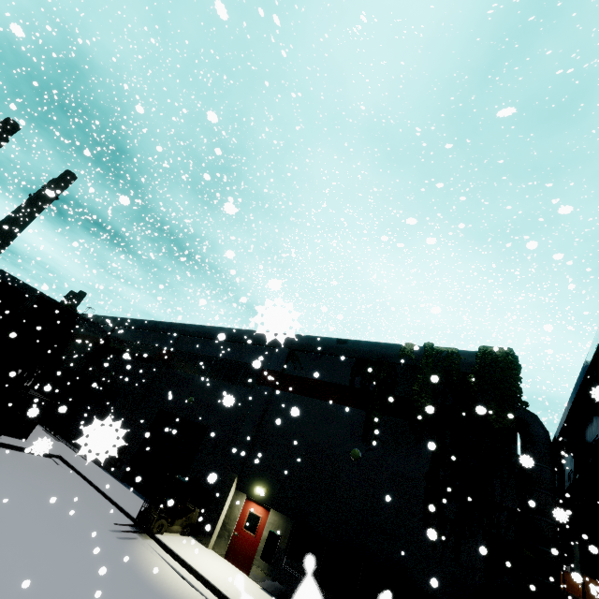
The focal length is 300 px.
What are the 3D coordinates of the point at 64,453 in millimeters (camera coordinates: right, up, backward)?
(-15142, -9904, -19266)

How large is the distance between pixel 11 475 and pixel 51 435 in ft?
42.9

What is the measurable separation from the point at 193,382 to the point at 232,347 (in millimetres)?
3498

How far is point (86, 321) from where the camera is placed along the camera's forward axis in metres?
34.4

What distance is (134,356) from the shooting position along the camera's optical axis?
25.9 m

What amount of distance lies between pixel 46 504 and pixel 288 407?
1046 cm

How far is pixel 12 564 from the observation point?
7.62 meters

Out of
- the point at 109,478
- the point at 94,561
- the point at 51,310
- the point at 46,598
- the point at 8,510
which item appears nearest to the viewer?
the point at 46,598

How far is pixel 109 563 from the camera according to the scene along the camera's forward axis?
9461mm

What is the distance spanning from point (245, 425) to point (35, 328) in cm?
1959

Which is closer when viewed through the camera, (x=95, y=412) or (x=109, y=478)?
(x=109, y=478)

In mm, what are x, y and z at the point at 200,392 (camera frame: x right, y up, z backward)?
(-6388, -6024, -19375)

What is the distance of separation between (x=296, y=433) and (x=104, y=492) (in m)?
10.1

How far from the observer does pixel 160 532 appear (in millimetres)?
12570

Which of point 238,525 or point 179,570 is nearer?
point 179,570

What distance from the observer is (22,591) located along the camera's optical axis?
6906 mm

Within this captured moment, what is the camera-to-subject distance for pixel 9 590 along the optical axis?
22.2 ft

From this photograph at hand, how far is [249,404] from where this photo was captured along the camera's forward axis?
17.0 metres

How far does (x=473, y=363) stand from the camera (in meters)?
12.6

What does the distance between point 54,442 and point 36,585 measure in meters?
18.1

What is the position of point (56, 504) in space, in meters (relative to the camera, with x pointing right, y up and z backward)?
(-9.80, -8.29, -12.09)

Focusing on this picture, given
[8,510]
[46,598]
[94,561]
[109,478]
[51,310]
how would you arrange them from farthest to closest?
1. [51,310]
2. [109,478]
3. [8,510]
4. [94,561]
5. [46,598]
